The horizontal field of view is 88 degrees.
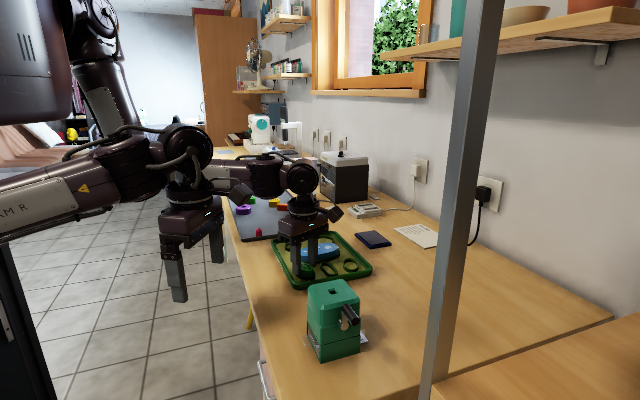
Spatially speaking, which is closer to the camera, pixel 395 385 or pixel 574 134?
pixel 395 385

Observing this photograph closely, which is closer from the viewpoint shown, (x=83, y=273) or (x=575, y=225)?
(x=575, y=225)

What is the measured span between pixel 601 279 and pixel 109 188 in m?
0.884

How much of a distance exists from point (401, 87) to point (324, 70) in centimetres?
75.0

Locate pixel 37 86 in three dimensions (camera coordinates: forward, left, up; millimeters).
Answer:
(502, 428, 172)

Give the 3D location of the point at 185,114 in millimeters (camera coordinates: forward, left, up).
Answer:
(6572, 2665, 1694)

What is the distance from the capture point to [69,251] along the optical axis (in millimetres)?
2599

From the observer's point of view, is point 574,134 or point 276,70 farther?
point 276,70

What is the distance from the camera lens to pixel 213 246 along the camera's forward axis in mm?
594

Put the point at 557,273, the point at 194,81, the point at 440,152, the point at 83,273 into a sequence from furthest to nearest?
the point at 194,81 → the point at 83,273 → the point at 440,152 → the point at 557,273

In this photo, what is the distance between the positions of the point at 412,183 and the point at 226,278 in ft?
4.960

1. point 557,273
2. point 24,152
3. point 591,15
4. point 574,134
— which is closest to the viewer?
point 591,15

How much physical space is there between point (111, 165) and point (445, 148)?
36.00 inches

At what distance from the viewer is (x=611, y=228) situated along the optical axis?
2.096 feet

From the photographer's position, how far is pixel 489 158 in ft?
2.915

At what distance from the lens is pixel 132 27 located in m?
5.871

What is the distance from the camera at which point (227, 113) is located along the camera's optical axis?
3.597m

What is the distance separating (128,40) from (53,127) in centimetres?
197.5

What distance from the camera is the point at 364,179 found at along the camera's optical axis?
4.228ft

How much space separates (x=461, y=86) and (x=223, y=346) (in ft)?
5.500

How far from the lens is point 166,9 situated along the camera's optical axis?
5653mm

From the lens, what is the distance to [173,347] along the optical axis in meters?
1.625

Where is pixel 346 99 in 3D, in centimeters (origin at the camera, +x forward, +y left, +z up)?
(166.7, -13.3, 50.5)
